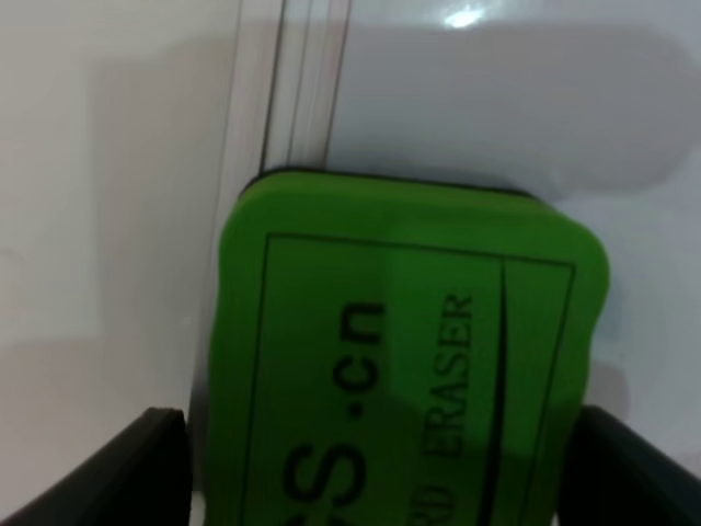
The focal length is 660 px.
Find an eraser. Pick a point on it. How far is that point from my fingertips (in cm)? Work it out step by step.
Where the fingertips would meet: pixel (374, 428), depth ≈ 12.4 cm
Eraser: pixel (405, 351), depth ≈ 10.1 cm
Forward = object depth - fingertip depth = 10.1 - 12.4 = -2.3 cm
Right of the fingertips ≈ 0.4 cm
Down from the fingertips ≈ -1.7 cm
Distance = √(forward² + right² + down²) = √((-2.3)² + 0.4² + (-1.7)²) = 2.9 cm
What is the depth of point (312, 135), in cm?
12.1
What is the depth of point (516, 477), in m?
0.107
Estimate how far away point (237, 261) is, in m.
0.097
